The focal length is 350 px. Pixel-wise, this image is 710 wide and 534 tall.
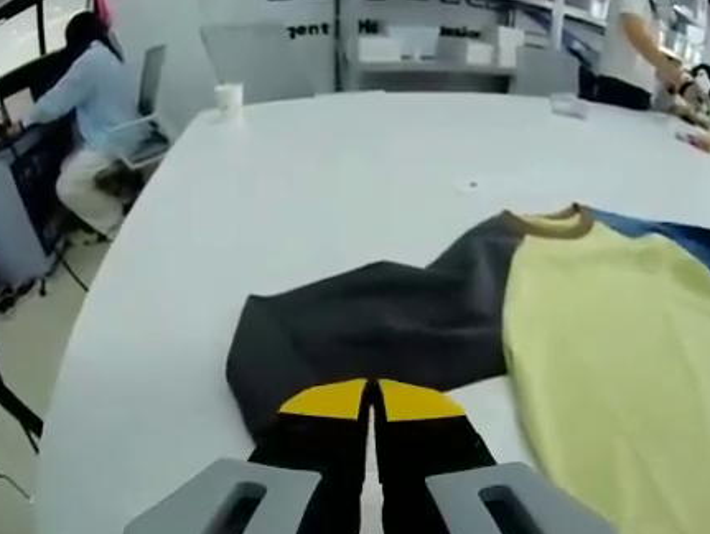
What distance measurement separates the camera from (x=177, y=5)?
1.61 meters

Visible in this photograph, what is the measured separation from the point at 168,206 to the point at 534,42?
8.574ft

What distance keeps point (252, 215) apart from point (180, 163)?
0.26m

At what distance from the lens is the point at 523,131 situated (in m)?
0.66

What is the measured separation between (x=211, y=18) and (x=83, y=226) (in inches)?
62.21

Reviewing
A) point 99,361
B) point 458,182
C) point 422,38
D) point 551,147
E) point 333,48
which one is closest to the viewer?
point 99,361

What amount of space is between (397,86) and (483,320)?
247.0cm

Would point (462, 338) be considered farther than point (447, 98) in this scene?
No

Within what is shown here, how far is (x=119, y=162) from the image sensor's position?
1.40 m

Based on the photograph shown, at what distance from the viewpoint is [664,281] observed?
27.7 cm

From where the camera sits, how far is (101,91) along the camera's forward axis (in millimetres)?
1199

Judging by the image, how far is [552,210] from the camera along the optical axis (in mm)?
401

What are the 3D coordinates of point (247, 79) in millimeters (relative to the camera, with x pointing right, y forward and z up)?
(-331, 903, 545)

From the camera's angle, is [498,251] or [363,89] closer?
[498,251]

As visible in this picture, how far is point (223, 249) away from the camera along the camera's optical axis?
353 mm

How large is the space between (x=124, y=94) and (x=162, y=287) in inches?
66.55

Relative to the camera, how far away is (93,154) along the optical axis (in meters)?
1.31

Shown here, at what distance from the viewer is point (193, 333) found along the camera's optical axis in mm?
266

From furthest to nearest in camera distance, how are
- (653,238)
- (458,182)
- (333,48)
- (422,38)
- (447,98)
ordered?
(333,48) > (422,38) > (447,98) > (458,182) > (653,238)

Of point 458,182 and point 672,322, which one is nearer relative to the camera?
point 672,322

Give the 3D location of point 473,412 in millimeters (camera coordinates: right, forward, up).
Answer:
(77, 211, -99)

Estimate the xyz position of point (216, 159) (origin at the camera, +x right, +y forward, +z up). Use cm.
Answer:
(-24.1, 55.0, 17.9)

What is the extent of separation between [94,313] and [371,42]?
78.80 inches
